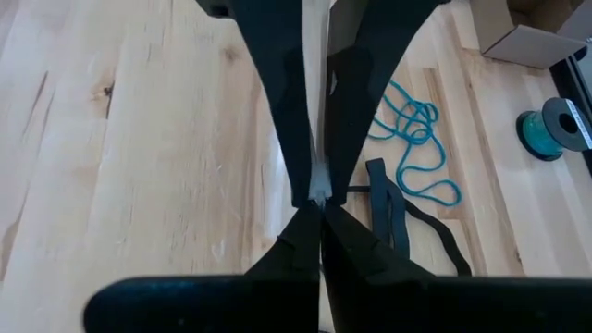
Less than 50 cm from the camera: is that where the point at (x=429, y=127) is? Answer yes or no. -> Yes
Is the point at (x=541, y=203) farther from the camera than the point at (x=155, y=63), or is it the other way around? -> The point at (x=541, y=203)
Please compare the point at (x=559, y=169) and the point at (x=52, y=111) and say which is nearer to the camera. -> The point at (x=52, y=111)
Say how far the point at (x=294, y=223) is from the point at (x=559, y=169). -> 42.0 cm
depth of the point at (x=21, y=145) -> 23.3 cm
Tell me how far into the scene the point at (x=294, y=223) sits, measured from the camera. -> 8.4 cm
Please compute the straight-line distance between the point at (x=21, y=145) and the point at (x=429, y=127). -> 37.6 cm
